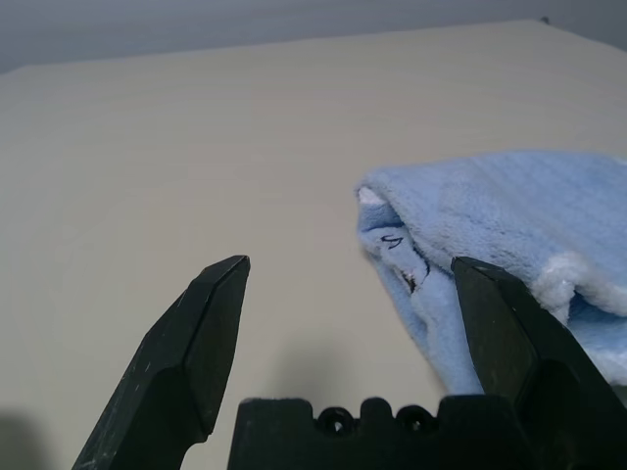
is the spot at column 481, row 141 nearer to camera compared to the folded light blue cloth near column 509, row 245
A: Yes
B: No
B: No
Judging from the image, how far is the folded light blue cloth near column 509, row 245 from the spot at column 242, row 365?
A: 28.8 cm
B: 7.5 cm
C: 18.4 cm
D: 11.8 cm
D: 11.8 cm
Estimate how far from the lens the spot at column 62, row 264 is.
A: 55.9 cm
B: 24.6 cm
C: 84.3 cm
D: 37.1 cm
B: 24.6 cm
Hey, which is nearer the camera, the spot at column 58, row 390 or the spot at column 260, row 25?
A: the spot at column 260, row 25
B: the spot at column 58, row 390
B: the spot at column 58, row 390
How far is the spot at column 409, row 219 from me, looking through this camera?
A: 123.1 cm
B: 15.9 cm
C: 62.2 cm
D: 31.4 cm
B: 15.9 cm
How far back from the lens is the spot at column 293, row 297?
A: 29.2 cm
B: 20.0 cm
C: 9.3 cm
D: 13.7 cm
B: 20.0 cm
